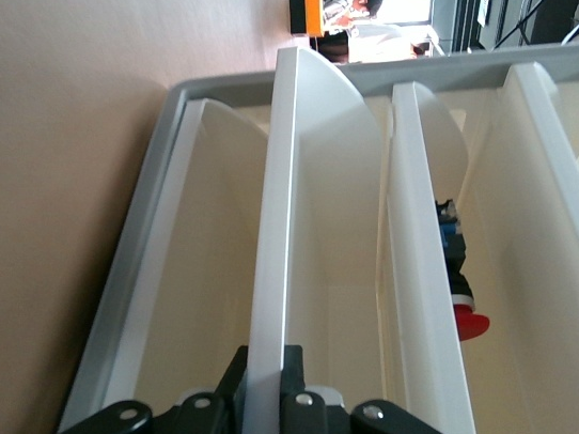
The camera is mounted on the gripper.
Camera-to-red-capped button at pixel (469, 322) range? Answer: 21.1 centimetres
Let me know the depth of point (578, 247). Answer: 17.2 centimetres
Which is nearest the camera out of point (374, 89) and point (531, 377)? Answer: point (531, 377)
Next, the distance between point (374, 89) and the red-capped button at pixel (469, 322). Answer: 15.0 centimetres
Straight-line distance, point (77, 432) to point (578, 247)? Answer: 19.3 centimetres
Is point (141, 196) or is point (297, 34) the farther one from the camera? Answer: point (297, 34)
